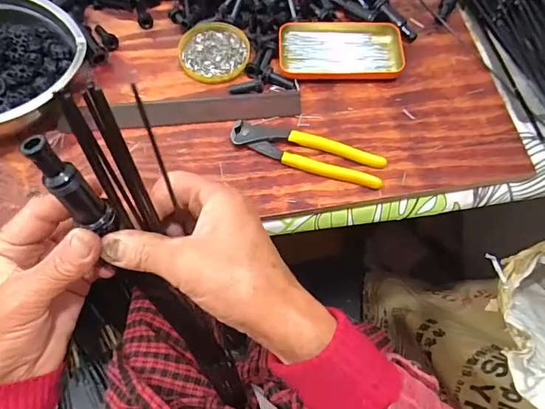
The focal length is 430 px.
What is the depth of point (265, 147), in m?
0.449
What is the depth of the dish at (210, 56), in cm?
51.4
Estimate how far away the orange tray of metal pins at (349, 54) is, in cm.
50.9
